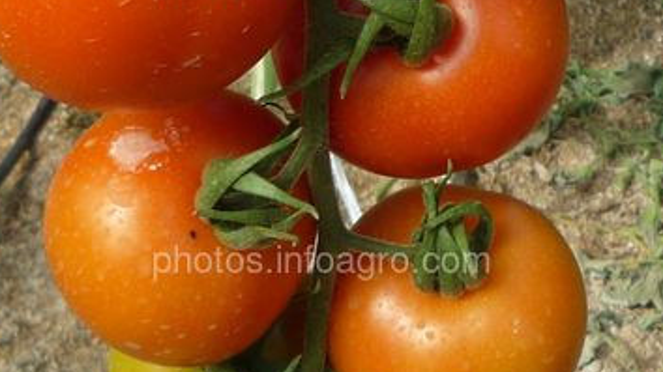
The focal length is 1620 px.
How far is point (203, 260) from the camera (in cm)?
36.3
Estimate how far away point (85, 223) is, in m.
0.373
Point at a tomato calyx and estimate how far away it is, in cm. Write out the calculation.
Pixel: (255, 193)
Endpoints: (216, 232), (306, 144)
Size in the image = √((306 - 216)² + (232 - 144)²) = 126 px
Actual size ≈ 2.8 cm
Depth = focal length × actual size / size in the image = 1620 × 2.8 / 126 = 36.0 cm
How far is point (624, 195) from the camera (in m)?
1.086
